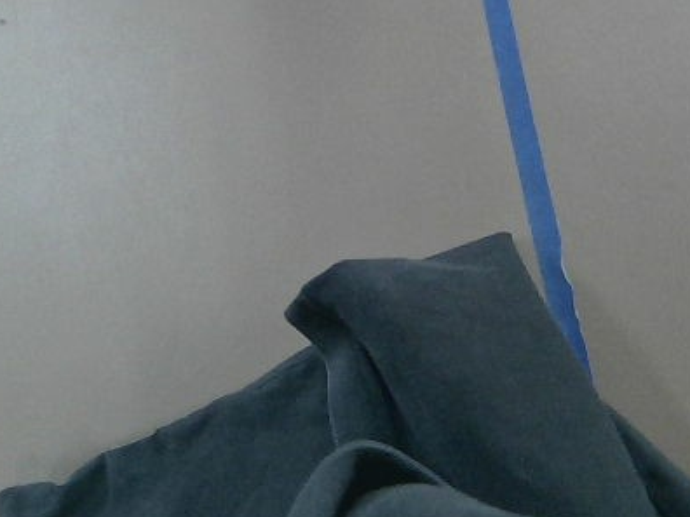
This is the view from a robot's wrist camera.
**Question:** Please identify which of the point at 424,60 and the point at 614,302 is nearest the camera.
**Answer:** That's the point at 614,302.

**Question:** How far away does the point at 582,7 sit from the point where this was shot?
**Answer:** The camera is 11.5 inches from the point at 582,7.

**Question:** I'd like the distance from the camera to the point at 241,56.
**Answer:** Approximately 14.5 inches.

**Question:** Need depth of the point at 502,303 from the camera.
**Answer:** I'd estimate 10.6 inches.

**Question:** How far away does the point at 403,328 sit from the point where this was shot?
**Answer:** Depth: 10.5 inches.

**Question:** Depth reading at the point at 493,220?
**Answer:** Its depth is about 11.9 inches.

